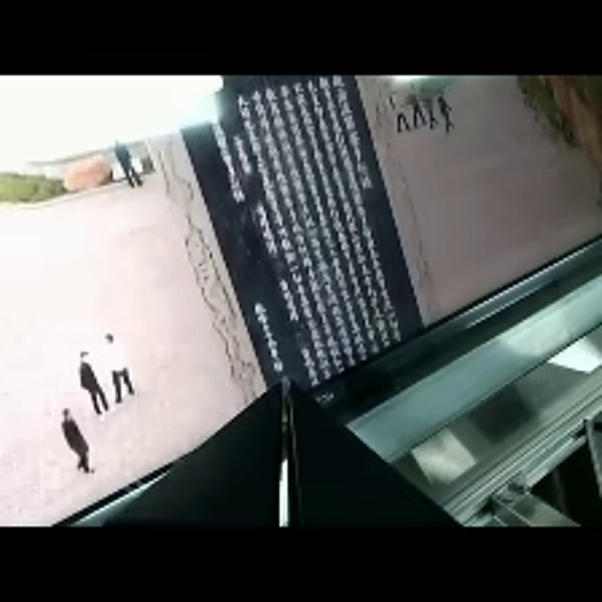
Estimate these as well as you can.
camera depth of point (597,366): 0.535 meters
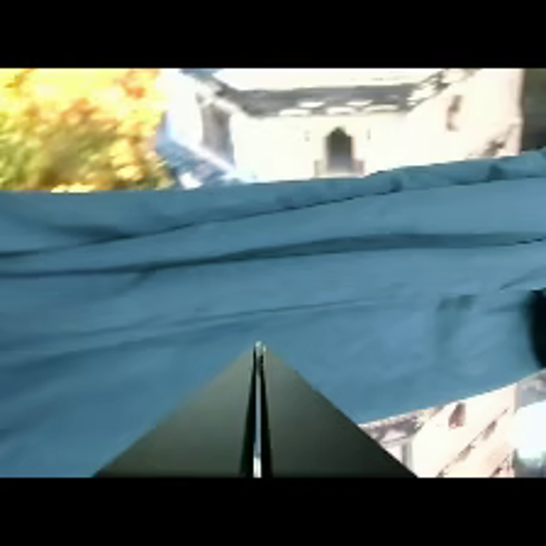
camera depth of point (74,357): 0.312 meters
